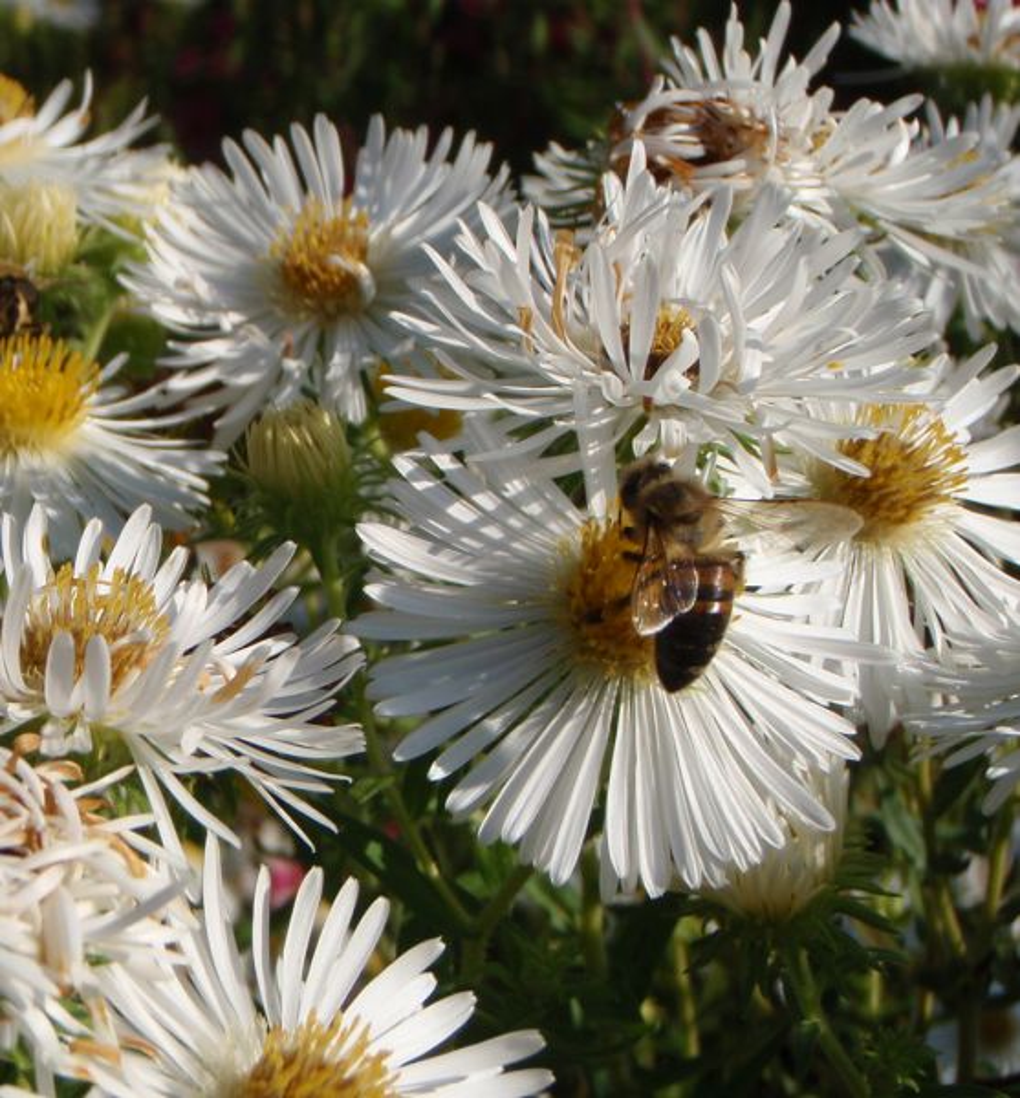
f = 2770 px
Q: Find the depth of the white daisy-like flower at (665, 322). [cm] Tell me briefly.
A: It's roughly 16.6 centimetres from the lens.
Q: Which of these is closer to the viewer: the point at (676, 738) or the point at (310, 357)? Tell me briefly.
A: The point at (676, 738) is closer.
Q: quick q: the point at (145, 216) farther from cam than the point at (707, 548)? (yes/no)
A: yes
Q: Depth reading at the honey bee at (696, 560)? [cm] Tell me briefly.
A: About 15.6 centimetres from the camera.
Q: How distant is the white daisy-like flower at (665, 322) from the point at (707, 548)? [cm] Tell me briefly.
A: Roughly 1.6 centimetres.
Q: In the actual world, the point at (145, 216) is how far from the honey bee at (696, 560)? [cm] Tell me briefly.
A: Best guess: 7.1 centimetres.
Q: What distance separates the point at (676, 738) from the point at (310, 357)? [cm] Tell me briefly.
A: It's about 5.2 centimetres.
